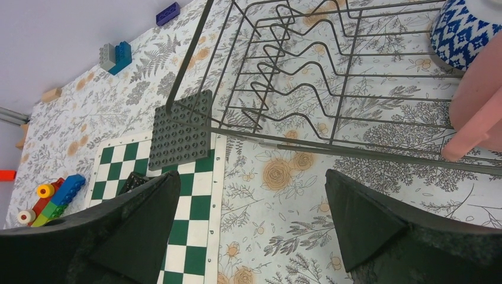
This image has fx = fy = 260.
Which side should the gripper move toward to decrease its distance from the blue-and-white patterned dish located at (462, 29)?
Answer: right
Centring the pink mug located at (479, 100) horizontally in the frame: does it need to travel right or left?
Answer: left
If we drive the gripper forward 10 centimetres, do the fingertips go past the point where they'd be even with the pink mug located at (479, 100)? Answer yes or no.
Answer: Yes.
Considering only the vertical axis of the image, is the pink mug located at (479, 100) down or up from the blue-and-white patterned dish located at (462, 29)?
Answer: down
